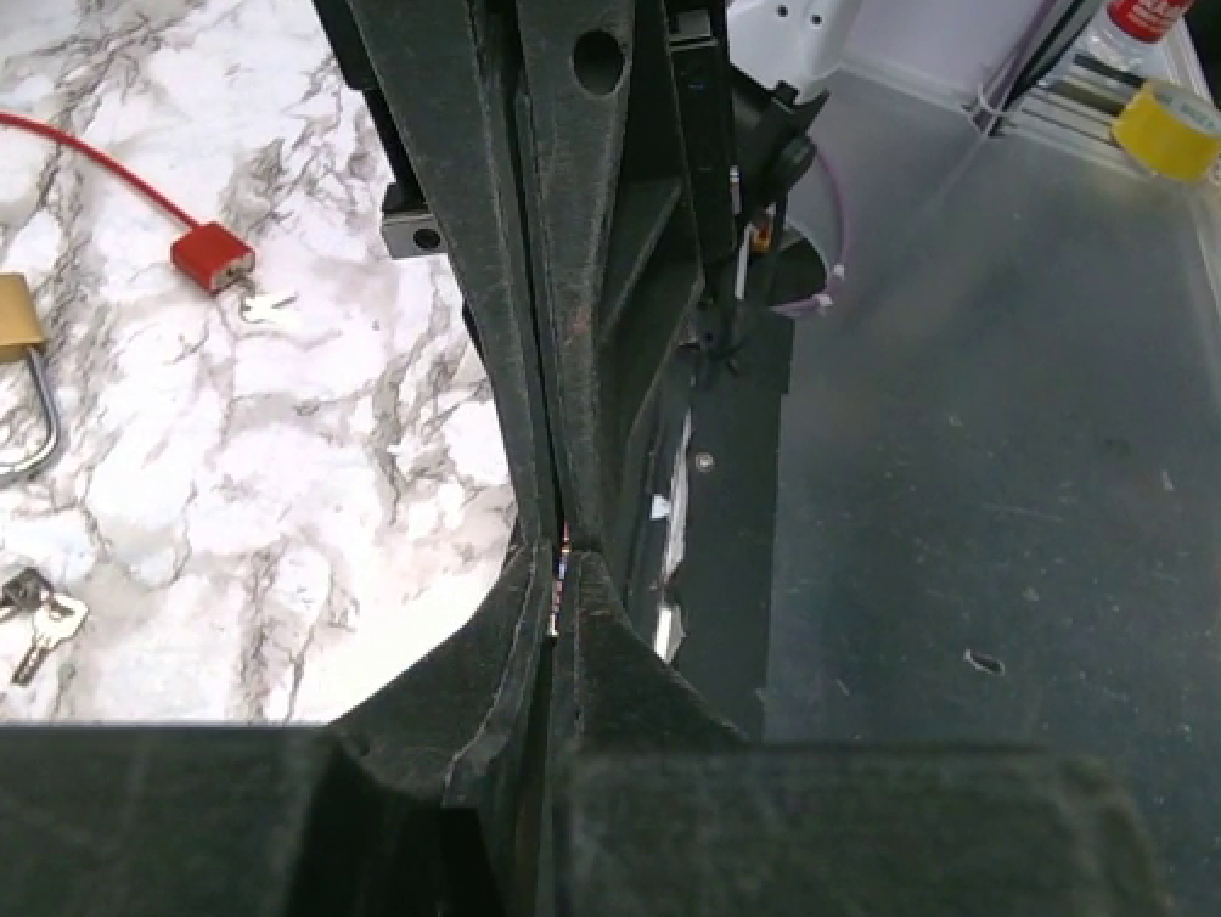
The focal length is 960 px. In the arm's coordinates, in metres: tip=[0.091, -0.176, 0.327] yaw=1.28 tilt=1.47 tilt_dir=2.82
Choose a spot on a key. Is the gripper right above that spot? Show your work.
Key: at (27, 589)
Spot straight below the gripper: (395, 901)
Offset right in the image ≈ -0.177 m
Offset up in the image ≈ 0.119 m
Image right, in the arm's axes = (cos(yaw), sin(yaw)) = (cos(1.28), sin(1.28)) = (0.287, 0.958)
Image up, in the arm's axes = (-sin(yaw), cos(yaw)) = (-0.958, 0.287)
Move = offset right * image right + offset up * image up = -0.177 * (0.287, 0.958) + 0.119 * (-0.958, 0.287) = (-0.165, -0.135) m
Goal = tip + move = (0.091, -0.176) + (-0.165, -0.135) = (-0.074, -0.311) m
Distance to move = sqrt((-0.165)^2 + (-0.135)^2) = 0.213 m
Lined up (within 0.02 m)? 0.213 >= 0.02, so no
